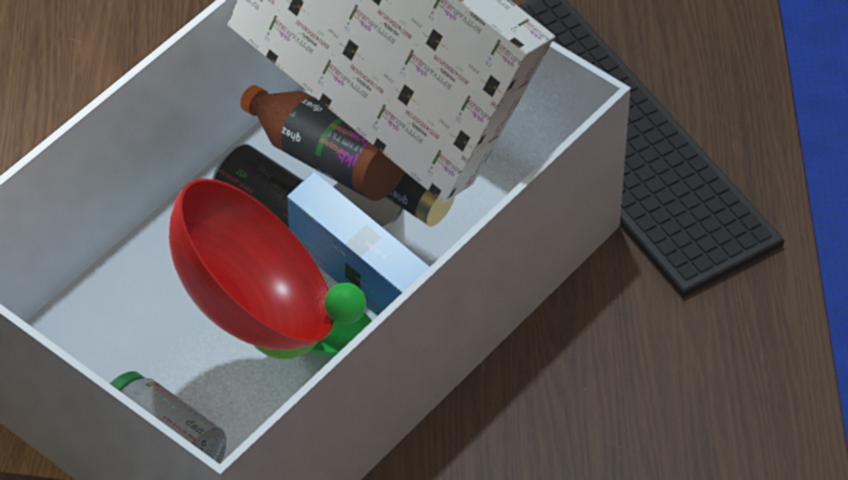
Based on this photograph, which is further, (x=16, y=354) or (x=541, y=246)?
(x=541, y=246)

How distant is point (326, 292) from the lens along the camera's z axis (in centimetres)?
256.3

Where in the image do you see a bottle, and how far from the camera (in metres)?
(322, 141), 2.644 metres

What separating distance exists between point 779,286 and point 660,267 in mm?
125

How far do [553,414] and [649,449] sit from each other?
0.10m

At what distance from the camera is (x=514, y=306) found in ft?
8.77

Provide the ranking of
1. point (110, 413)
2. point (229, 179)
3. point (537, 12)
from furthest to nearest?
1. point (537, 12)
2. point (229, 179)
3. point (110, 413)

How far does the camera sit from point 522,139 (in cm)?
279.8

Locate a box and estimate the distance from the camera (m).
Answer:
(407, 73), 2.552 m

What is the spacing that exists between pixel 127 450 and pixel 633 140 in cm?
70.7

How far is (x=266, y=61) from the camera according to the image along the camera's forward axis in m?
2.83

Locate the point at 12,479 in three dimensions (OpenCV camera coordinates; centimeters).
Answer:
(-40.7, 23.7, 259.5)

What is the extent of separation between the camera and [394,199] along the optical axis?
8.794 feet

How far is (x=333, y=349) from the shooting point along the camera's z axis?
2.64 m

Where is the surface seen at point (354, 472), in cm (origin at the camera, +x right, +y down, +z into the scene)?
(-6.8, 22.8, 257.0)

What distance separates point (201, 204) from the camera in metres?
2.54

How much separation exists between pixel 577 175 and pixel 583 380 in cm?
21.1

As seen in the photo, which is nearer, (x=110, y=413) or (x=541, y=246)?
(x=110, y=413)

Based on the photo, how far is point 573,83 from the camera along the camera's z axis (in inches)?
105.03
